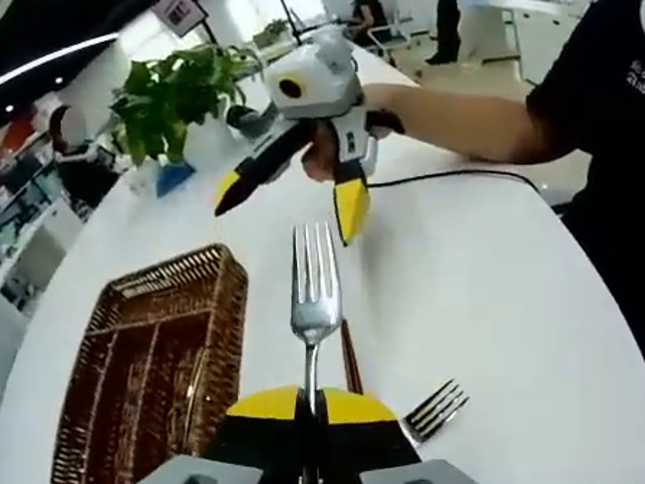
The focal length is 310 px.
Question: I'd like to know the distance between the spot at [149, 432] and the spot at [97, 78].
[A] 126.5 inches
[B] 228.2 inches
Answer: [B] 228.2 inches

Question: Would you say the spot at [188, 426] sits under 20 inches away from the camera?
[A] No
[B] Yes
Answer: [B] Yes

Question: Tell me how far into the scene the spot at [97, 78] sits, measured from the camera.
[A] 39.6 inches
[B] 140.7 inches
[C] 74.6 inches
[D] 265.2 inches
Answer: [B] 140.7 inches

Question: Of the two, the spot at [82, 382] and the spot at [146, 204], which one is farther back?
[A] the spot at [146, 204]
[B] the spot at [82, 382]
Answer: [A] the spot at [146, 204]

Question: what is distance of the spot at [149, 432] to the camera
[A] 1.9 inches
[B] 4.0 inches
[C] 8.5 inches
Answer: [C] 8.5 inches

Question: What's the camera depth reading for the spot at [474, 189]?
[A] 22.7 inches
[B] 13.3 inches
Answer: [B] 13.3 inches

